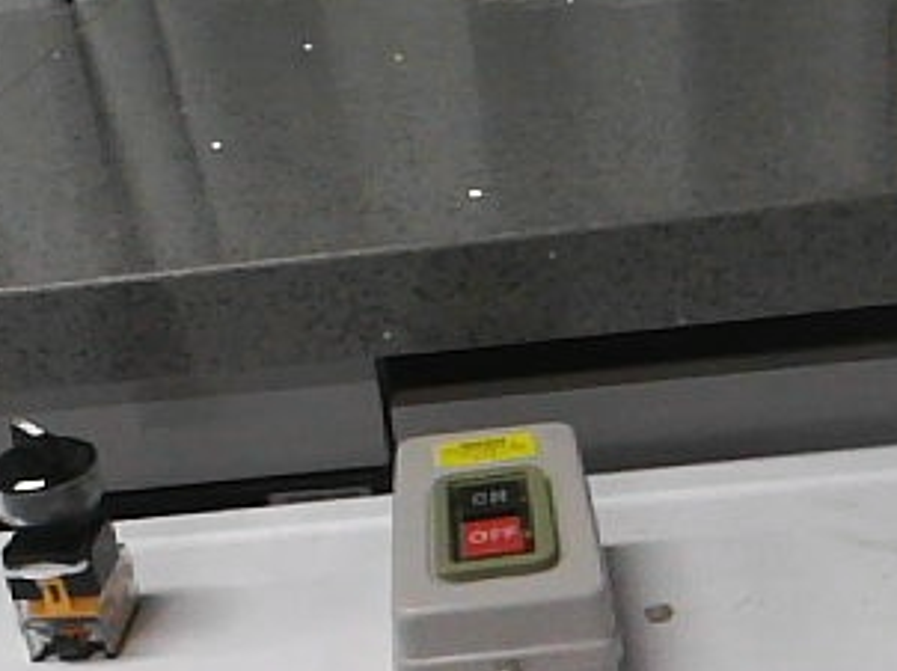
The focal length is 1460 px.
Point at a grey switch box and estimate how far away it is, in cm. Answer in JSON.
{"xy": [509, 645], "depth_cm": 37.5}
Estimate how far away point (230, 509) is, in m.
0.54
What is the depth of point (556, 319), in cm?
49.0
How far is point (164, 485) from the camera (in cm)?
54.8
